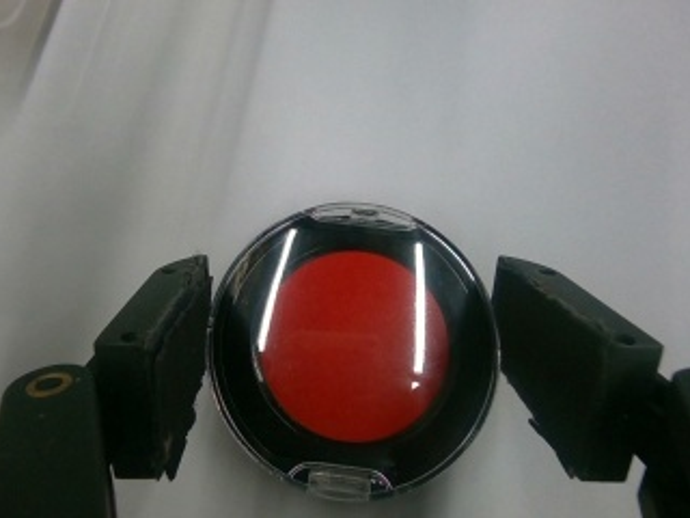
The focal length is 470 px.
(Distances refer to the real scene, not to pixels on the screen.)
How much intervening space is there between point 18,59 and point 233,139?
7.0 cm

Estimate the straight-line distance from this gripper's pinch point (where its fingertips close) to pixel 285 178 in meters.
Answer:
0.04

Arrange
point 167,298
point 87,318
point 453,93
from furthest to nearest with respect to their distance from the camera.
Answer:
point 453,93
point 87,318
point 167,298

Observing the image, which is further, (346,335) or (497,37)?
(497,37)

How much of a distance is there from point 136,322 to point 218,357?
2.0 cm

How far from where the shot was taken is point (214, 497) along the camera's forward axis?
0.11 m

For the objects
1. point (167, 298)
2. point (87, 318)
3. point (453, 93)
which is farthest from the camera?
point (453, 93)

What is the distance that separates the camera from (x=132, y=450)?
64 mm

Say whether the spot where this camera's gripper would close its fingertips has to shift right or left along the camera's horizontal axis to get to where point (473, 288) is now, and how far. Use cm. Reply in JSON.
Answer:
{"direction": "right", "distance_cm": 2.3}

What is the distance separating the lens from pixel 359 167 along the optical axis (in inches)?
5.14

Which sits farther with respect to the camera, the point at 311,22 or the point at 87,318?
the point at 311,22

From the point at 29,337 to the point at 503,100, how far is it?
14.5 cm

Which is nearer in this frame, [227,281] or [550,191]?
[227,281]

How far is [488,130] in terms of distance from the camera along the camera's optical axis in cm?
13.6

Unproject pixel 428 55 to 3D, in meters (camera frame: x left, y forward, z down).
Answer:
(-0.024, 0.140, -0.060)

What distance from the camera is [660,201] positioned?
134 mm

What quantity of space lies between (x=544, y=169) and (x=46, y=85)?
14.5 cm

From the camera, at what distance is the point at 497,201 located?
0.13m

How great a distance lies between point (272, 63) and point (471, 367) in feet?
0.33

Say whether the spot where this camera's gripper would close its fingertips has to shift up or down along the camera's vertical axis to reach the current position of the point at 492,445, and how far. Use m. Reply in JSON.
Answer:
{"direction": "down", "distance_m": 0.038}

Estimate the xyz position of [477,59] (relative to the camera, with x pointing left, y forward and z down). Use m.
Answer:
(-0.039, 0.141, -0.059)

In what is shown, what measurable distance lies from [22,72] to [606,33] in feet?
0.57

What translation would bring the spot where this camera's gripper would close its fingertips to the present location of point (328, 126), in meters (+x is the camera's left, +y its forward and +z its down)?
(0.006, 0.019, -0.045)

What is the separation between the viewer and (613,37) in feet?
0.48

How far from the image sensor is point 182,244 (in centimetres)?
12.2

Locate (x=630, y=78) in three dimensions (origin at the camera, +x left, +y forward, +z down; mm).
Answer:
(-83, 143, -53)

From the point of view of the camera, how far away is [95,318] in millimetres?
116
